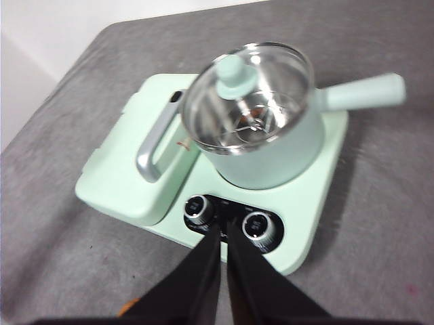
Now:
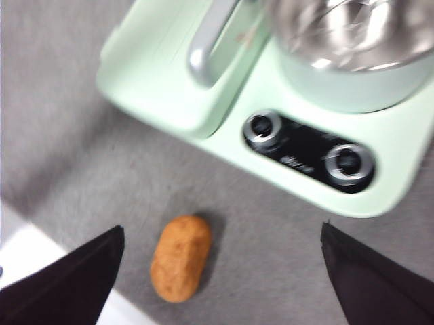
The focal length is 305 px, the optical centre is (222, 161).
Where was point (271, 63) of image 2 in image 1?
[206, 160]
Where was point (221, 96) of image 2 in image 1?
[164, 188]
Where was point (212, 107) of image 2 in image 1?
[156, 197]
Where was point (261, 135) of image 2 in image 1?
[194, 214]
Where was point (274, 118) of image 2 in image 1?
[204, 198]
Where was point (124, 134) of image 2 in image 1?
[101, 233]
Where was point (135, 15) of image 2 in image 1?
[108, 140]
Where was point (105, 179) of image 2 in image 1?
[81, 275]
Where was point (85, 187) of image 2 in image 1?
[64, 286]
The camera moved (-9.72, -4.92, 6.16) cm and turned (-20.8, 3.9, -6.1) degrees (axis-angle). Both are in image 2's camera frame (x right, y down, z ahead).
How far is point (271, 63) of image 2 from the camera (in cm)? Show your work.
Match in image 1: (206, 160)
Lens distortion: small
Corrected for the turn = (206, 160) rotated by (20.8, -3.9, 6.1) degrees = (189, 41)
Disparity in x = 189 - 271 = -82 px
Pixels from centre = 189 - 222 = -33 px
Depth = (focal length * move right - pixels from centre * move ahead) / disparity = (305 * (-9.72) - (-33) * 6.16) / (-82) = (-2964.6 - (-203.28)) / (-82) = -2761.32 / (-82) = 33.7 cm
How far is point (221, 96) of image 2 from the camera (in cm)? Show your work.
Match in image 1: (164, 188)
Lens distortion: small
Corrected for the turn = (164, 188) rotated by (20.8, -3.9, 6.1) degrees = (143, 67)
Disparity in x = 143 - 221 = -78 px
Pixels from centre = 143 - 222 = -79 px
Depth = (focal length * move right - pixels from centre * move ahead) / disparity = (305 * (-9.72) - (-79) * 6.16) / (-78) = (-2964.6 - (-486.64)) / (-78) = -2477.96 / (-78) = 31.8 cm
